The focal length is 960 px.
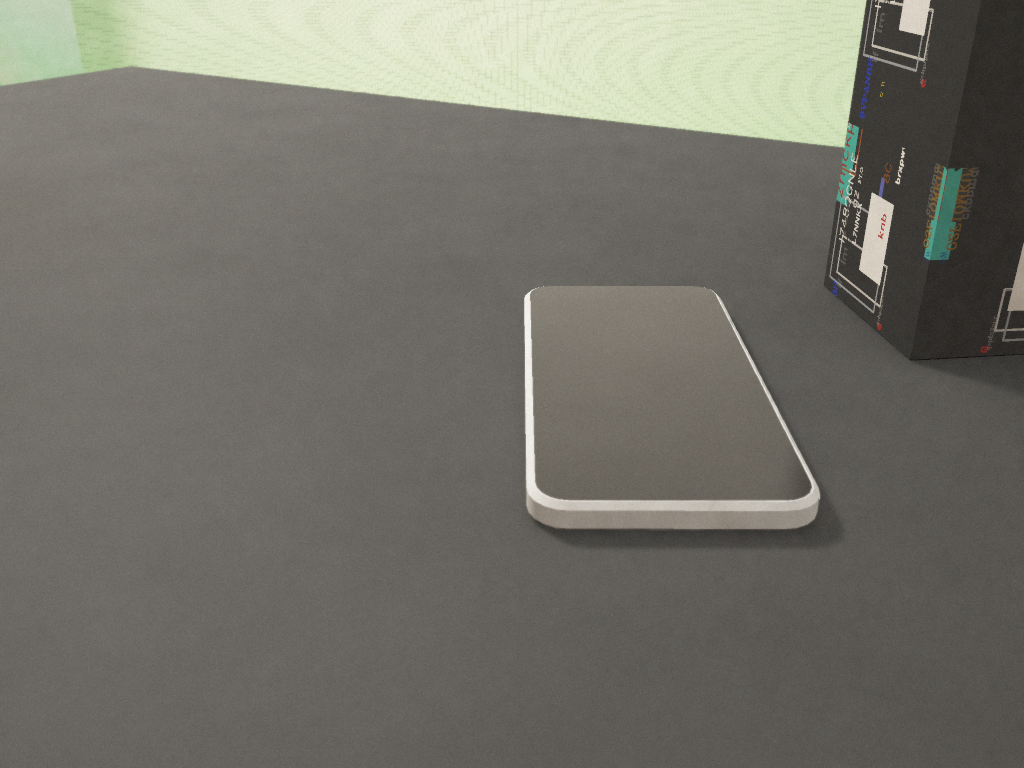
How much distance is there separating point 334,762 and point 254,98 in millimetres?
670

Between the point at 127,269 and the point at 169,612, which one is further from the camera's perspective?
the point at 127,269

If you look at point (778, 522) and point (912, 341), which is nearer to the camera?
point (778, 522)

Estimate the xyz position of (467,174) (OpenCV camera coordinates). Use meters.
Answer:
(-0.025, -0.116, 0.528)

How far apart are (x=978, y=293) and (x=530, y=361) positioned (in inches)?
5.60

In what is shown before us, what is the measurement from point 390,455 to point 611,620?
85 millimetres

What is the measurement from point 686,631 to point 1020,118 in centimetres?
18.7

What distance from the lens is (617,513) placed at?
0.221 metres

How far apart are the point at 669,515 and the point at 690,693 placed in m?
0.051

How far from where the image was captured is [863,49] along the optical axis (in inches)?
12.86

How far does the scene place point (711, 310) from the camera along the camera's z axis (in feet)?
1.068

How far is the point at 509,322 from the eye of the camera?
13.31 inches

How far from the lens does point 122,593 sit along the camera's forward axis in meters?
0.204

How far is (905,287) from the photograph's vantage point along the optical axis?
0.307 m

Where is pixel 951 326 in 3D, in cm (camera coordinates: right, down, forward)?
(13.9, -1.8, 30.3)

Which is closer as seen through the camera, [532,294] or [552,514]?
[552,514]

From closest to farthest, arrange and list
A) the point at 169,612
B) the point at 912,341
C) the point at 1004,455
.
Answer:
the point at 169,612
the point at 1004,455
the point at 912,341

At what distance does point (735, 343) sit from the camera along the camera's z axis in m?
0.301

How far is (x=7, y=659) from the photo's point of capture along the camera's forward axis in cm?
18.6

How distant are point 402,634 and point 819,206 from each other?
35.3 centimetres

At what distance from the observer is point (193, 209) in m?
0.468

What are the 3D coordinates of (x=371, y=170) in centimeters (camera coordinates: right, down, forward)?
(-7.9, -12.0, 53.7)

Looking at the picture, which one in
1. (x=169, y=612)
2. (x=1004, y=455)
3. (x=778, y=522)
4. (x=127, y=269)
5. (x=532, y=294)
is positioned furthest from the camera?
(x=127, y=269)
